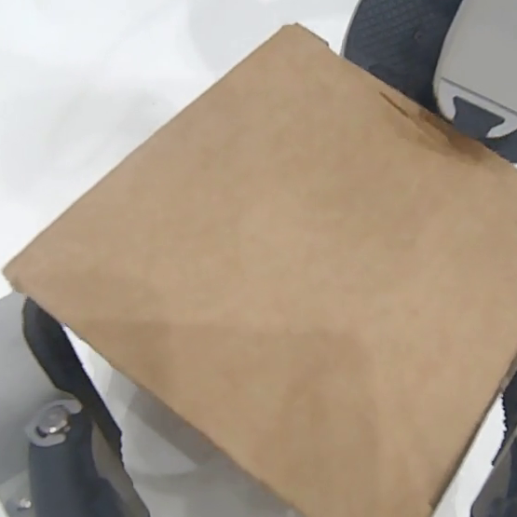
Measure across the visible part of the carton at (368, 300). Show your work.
True span ~ 8.7 cm
Endpoints: (155, 132), (493, 400)
Span in pixels = sqrt((493 - 155)**2 + (400 - 132)**2) = 431 px
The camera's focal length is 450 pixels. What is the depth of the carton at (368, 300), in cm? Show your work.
Depth = focal length * true span / span in pixels = 450 * 8.7 / 431 = 9.1 cm
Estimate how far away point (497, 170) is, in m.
0.108
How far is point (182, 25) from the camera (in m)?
0.202
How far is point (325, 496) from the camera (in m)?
0.078
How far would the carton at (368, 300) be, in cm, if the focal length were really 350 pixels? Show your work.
Depth = focal length * true span / span in pixels = 350 * 8.7 / 431 = 7.1 cm
